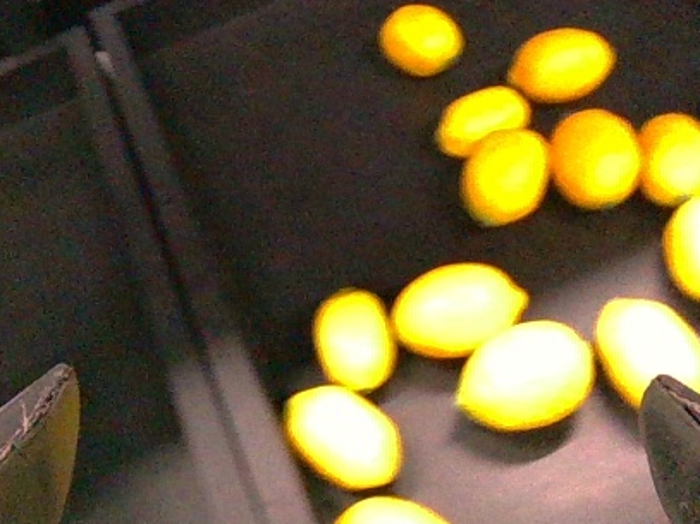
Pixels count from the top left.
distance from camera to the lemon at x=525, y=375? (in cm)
42.3cm.
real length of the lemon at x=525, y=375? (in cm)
9.0cm.
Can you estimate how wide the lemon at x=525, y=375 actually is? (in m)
0.063m.
